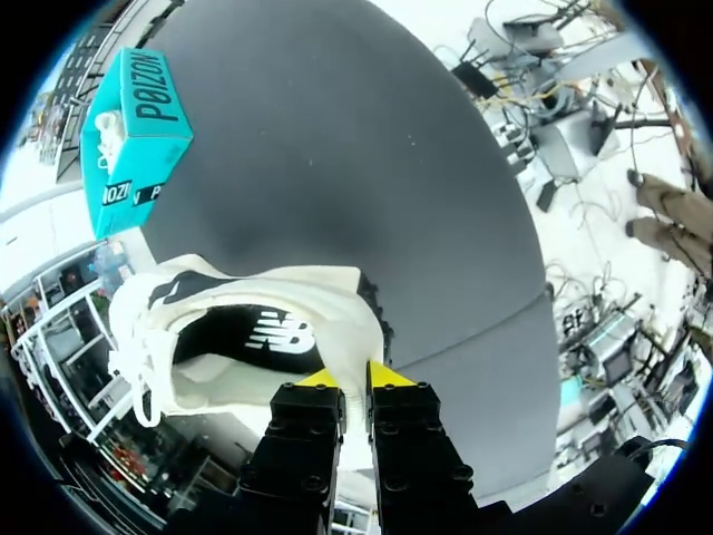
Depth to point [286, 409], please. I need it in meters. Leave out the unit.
0.071
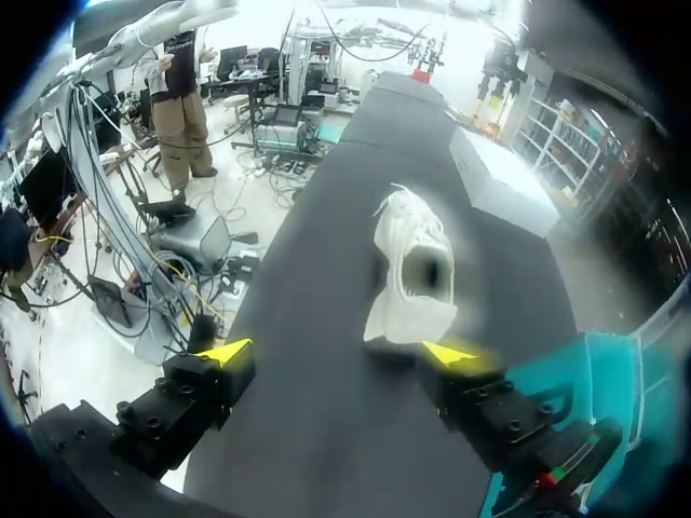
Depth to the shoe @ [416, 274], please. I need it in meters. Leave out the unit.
0.246
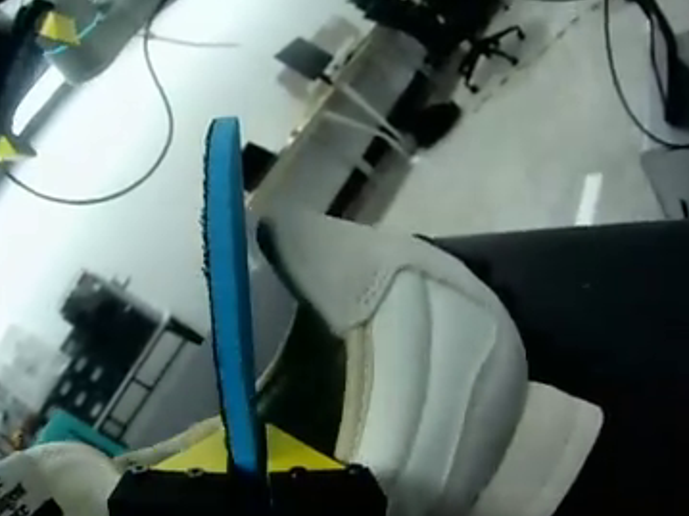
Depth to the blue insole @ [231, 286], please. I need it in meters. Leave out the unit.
0.088
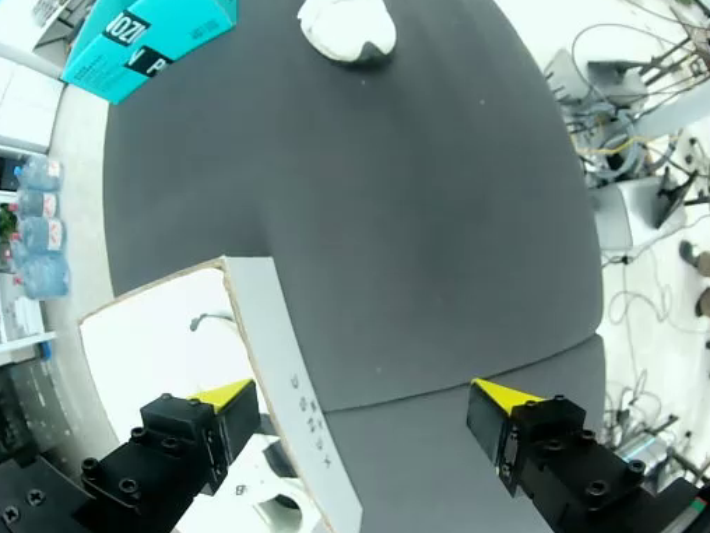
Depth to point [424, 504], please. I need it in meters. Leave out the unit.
0.308
